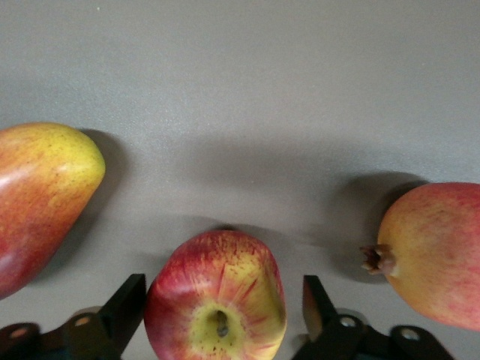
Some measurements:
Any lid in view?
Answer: no
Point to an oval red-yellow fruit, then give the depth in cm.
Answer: (37, 202), 13.7 cm
